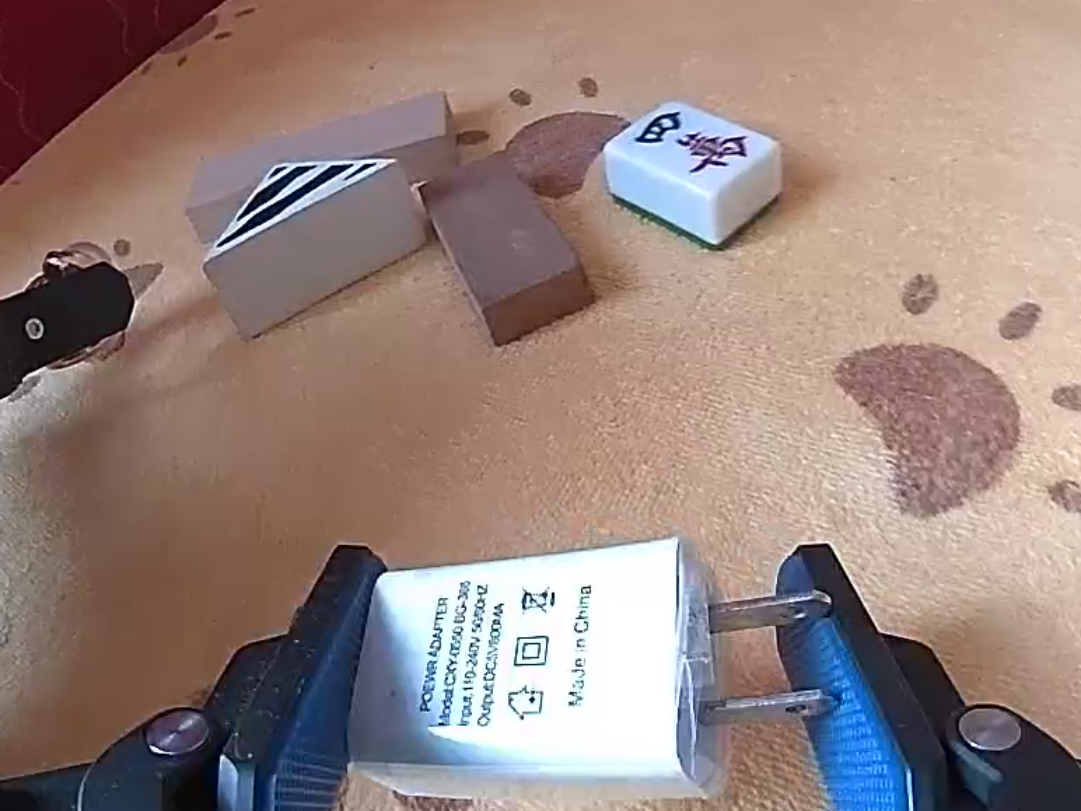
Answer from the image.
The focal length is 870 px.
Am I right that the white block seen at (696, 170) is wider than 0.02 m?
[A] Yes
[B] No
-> A
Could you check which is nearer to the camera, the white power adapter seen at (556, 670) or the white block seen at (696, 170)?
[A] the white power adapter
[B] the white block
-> A
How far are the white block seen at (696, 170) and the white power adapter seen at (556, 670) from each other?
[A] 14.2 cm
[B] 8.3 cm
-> A
